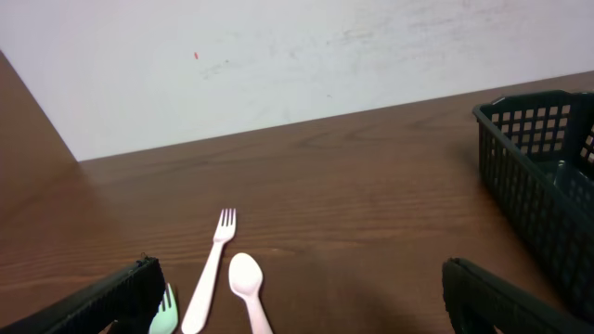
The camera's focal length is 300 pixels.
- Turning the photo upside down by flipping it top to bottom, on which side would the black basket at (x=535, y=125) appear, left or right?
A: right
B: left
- A
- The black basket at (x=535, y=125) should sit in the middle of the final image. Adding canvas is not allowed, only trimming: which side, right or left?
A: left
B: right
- A
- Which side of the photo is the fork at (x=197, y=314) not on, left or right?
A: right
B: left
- A
